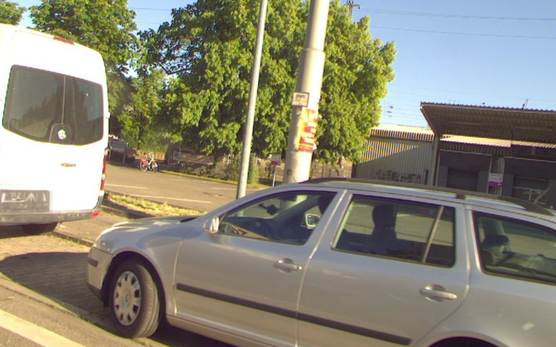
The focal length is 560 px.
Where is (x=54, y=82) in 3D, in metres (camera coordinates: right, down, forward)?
(-3.14, -1.22, 7.54)

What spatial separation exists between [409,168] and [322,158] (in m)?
5.62

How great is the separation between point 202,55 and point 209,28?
418 cm

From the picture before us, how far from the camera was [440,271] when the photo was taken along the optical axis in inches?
194

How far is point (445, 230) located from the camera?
11.6 ft

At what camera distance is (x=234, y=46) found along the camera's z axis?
3103 cm

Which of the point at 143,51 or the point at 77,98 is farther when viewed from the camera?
the point at 143,51

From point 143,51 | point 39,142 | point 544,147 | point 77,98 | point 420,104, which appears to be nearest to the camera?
point 77,98

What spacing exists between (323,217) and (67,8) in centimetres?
3523

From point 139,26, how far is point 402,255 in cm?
3477

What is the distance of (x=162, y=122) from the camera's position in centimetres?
3180

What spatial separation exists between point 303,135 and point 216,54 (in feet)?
80.0

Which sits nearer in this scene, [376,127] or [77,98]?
[77,98]

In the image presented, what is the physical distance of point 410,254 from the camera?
4984mm

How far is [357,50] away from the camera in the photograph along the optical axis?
3500 centimetres

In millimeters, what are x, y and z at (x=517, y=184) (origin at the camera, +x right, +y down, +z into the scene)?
(11688, 470, 28804)

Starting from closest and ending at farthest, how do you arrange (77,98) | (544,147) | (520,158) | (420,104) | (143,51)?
(77,98)
(420,104)
(520,158)
(544,147)
(143,51)

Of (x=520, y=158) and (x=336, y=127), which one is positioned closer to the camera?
(x=520, y=158)

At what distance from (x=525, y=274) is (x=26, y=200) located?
5263 millimetres

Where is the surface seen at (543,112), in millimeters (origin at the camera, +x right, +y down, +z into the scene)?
(10959, -2462, 24276)

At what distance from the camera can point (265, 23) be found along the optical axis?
9.40 metres

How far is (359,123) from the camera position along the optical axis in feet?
114

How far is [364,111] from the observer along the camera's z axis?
3543cm
